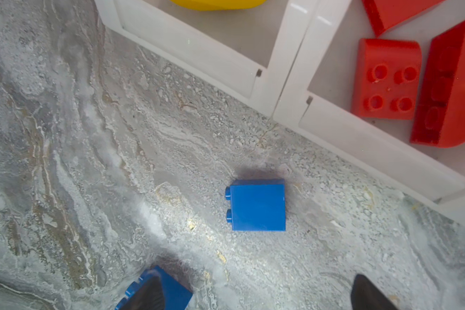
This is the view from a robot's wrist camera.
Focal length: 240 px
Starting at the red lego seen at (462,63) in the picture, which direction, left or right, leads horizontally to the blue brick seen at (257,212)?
left
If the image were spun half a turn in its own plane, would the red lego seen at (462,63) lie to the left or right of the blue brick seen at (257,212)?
left
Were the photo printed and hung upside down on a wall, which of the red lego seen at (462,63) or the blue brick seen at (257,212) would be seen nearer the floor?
the red lego
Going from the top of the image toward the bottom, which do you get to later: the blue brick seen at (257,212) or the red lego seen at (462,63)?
the blue brick
